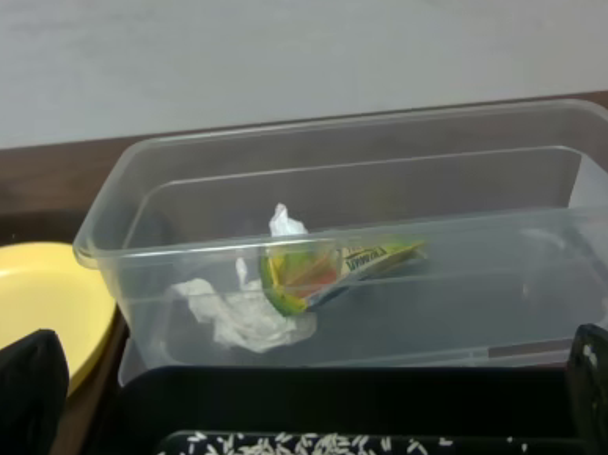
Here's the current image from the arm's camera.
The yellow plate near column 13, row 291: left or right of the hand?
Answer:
left
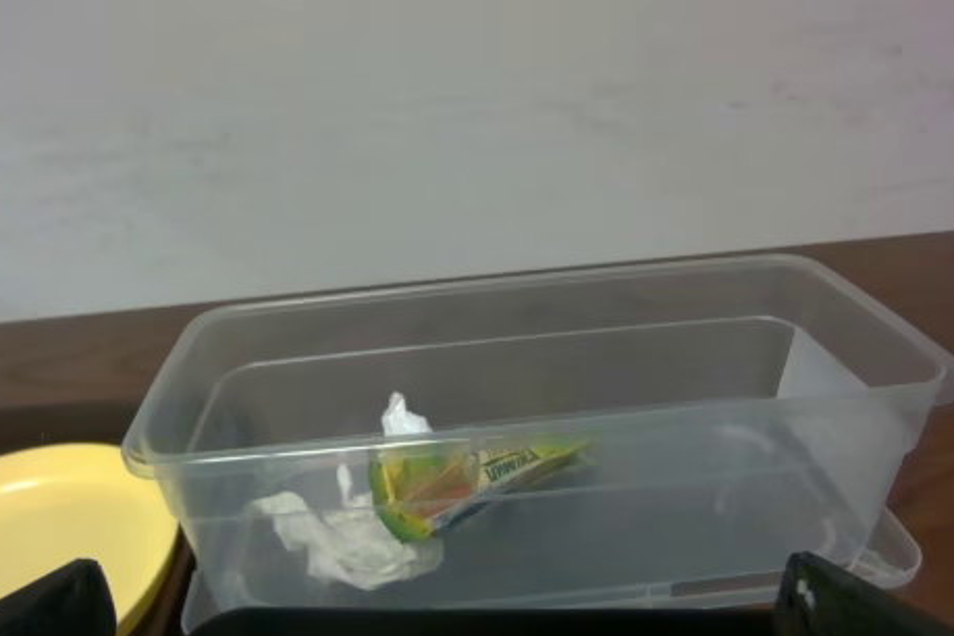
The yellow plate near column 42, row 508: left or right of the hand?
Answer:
left
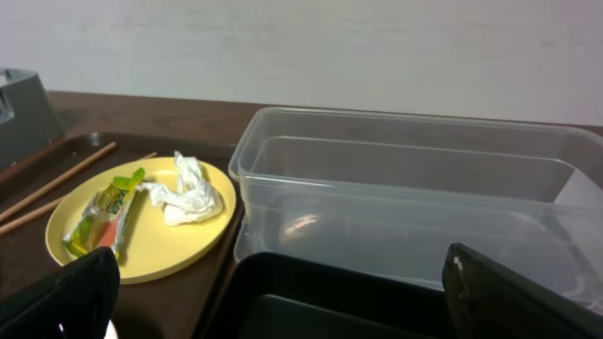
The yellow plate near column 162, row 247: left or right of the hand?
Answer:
left
